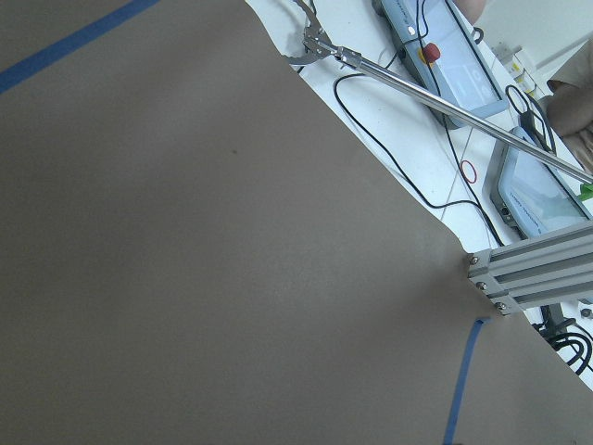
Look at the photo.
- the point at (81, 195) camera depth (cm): 24.6
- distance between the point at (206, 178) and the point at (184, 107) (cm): 5.5
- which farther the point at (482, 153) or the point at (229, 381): point at (482, 153)
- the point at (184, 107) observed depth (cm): 30.6
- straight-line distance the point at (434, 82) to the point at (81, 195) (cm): 60.0
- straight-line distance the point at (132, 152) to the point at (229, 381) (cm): 15.4
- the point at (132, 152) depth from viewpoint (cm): 27.2
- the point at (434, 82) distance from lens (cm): 69.0
